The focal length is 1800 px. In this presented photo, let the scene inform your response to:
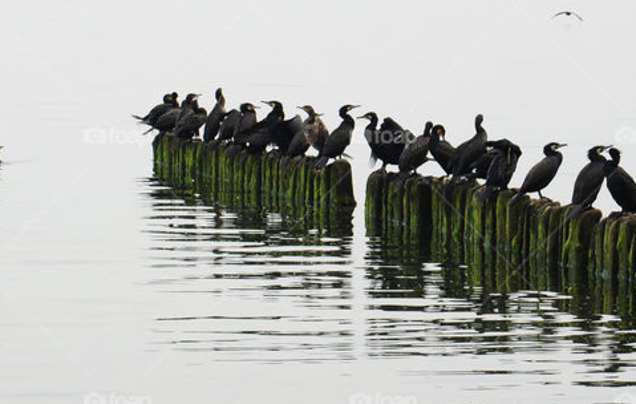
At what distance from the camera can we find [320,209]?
26476 millimetres

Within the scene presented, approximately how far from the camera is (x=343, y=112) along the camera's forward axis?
26313 millimetres

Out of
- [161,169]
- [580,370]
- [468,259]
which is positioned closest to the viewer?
[580,370]

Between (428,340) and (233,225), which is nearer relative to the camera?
(428,340)

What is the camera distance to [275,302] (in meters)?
19.1

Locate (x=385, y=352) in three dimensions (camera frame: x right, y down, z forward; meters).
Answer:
(0.61, 1.36, 16.23)

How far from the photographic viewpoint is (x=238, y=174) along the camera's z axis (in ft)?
96.8

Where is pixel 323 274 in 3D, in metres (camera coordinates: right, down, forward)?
(0.06, 0.85, 21.06)

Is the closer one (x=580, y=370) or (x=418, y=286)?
(x=580, y=370)

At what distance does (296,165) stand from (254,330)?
980cm

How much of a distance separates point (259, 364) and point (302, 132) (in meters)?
11.7

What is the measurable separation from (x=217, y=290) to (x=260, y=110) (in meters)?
34.0

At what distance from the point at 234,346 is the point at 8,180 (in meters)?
17.6

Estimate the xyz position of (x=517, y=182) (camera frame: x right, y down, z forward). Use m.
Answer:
(4.27, -0.41, 38.45)

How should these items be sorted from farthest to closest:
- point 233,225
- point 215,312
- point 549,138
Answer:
point 549,138, point 233,225, point 215,312

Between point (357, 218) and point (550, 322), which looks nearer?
point (550, 322)

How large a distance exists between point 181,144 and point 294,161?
19.3 feet

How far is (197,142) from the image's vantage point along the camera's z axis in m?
32.2

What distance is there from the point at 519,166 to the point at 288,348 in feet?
73.2

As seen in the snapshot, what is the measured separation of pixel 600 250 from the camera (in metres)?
19.8

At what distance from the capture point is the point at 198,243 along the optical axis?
24.1 metres

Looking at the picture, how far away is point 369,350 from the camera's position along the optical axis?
53.6 feet

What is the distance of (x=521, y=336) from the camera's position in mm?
16887
